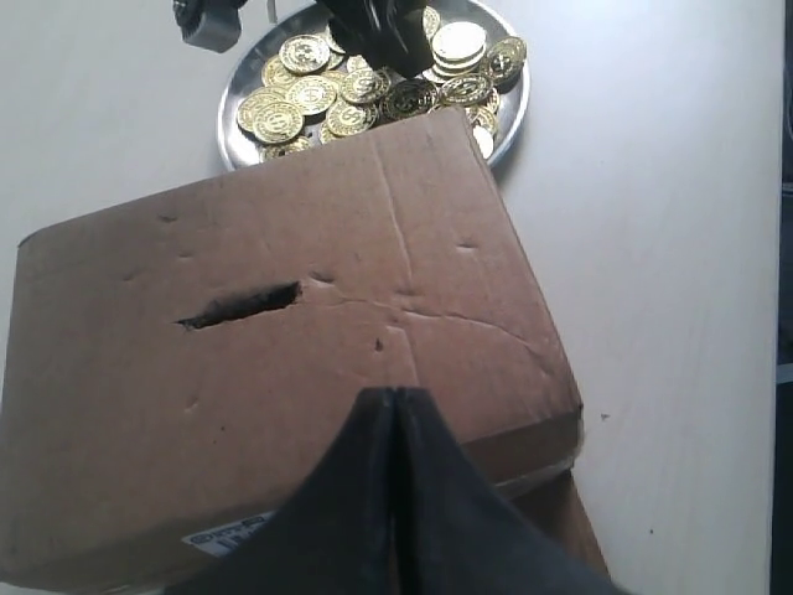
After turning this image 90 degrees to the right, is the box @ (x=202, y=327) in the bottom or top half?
top
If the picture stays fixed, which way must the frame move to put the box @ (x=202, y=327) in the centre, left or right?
left
